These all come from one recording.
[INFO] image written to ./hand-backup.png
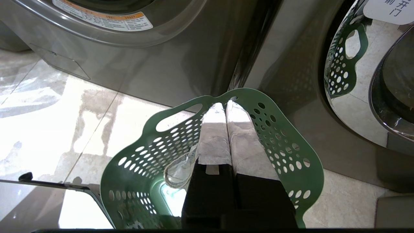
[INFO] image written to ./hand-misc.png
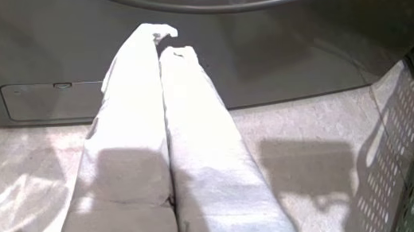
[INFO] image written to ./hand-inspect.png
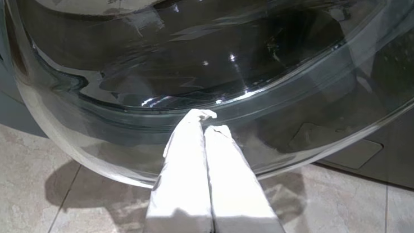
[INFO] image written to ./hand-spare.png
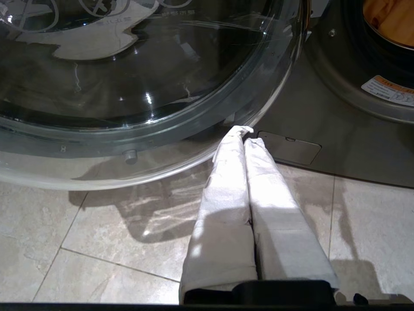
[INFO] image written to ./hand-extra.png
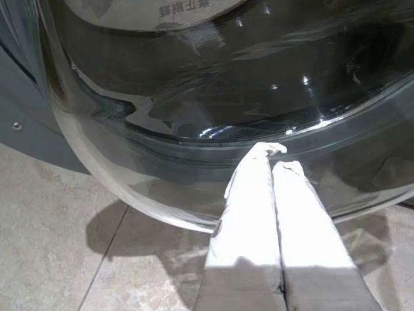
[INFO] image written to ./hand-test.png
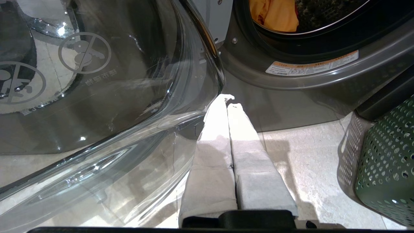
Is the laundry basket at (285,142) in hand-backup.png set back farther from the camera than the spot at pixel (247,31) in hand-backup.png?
Yes.

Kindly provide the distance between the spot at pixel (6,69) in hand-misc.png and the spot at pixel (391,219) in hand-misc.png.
Roughly 569 mm.

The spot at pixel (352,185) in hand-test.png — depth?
Roughly 705 mm.

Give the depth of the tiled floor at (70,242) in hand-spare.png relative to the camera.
Roughly 712 mm.

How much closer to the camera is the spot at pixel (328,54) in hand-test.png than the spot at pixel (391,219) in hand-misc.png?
292 mm.

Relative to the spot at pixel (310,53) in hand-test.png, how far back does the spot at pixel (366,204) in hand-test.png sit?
Roughly 159 mm.

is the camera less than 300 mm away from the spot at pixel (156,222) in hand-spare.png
No.

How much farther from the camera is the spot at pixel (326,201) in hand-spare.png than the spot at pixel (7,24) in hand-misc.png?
251 mm.

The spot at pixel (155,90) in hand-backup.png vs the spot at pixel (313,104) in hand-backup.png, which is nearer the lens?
The spot at pixel (313,104) in hand-backup.png.

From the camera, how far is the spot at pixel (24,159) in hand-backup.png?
Roughly 632 mm.

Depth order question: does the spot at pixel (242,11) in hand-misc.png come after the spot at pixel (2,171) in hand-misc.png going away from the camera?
No.

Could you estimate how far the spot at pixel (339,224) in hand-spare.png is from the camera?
Roughly 711 mm.

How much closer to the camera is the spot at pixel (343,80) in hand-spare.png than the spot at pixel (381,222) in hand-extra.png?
255 mm.

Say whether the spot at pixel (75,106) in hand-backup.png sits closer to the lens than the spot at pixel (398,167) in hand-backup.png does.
No.

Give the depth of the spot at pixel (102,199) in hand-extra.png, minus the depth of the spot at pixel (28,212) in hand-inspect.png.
115 mm.

